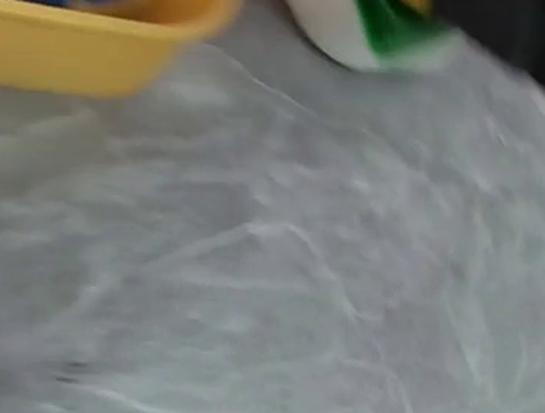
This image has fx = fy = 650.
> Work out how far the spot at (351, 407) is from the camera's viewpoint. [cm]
28.9 centimetres
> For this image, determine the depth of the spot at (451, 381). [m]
0.336 metres
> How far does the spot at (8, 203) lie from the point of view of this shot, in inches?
9.3 inches
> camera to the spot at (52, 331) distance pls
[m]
0.225 metres
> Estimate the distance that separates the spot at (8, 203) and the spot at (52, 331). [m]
0.054 metres
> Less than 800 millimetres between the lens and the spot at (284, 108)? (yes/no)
yes
